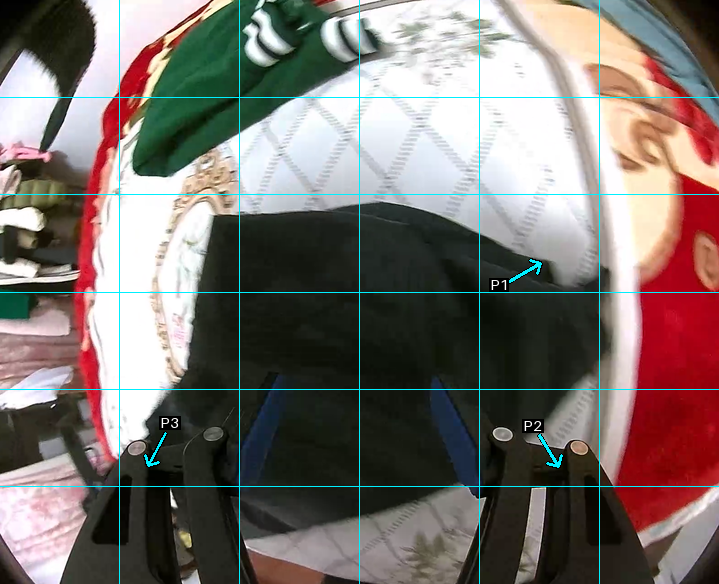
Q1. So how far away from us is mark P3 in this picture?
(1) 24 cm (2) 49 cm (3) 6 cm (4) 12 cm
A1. 3

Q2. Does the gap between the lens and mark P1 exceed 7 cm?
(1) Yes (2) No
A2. 1

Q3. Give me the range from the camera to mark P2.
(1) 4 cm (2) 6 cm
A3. 2

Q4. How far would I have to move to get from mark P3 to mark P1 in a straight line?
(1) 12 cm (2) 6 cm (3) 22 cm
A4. 3

